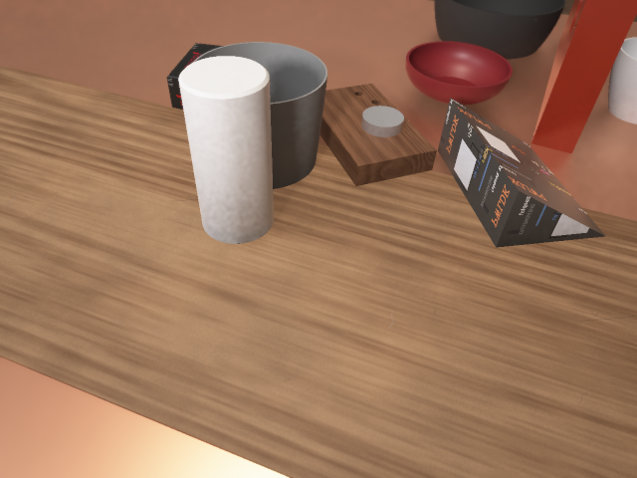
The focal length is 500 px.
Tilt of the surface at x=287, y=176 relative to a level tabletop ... 85 degrees
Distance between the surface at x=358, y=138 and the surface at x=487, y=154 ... 8 cm
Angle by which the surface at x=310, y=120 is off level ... 86 degrees
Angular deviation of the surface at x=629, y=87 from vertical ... 12 degrees
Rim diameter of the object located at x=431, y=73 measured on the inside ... 8 cm
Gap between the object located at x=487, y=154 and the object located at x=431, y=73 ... 4 cm
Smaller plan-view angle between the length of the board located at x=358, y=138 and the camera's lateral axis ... 69 degrees
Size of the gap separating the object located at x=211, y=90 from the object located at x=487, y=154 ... 12 cm
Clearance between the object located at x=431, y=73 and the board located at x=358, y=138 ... 3 cm
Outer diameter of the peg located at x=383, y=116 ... 3 cm
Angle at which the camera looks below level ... 44 degrees
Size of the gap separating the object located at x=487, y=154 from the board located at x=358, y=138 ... 1 cm
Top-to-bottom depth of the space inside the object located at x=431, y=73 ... 2 cm
